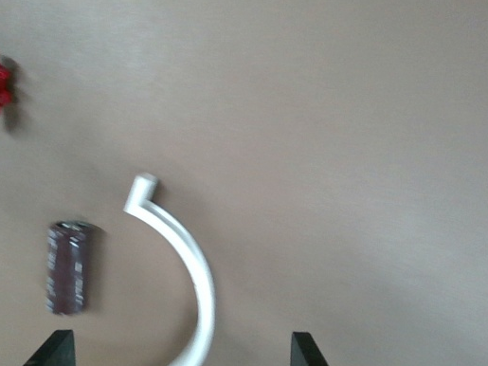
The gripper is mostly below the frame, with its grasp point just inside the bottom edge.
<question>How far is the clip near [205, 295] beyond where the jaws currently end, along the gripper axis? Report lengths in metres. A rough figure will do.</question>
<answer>I'd say 0.08 m.</answer>
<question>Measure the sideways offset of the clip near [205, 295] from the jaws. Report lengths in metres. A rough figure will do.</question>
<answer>Best guess: 0.01 m right.</answer>
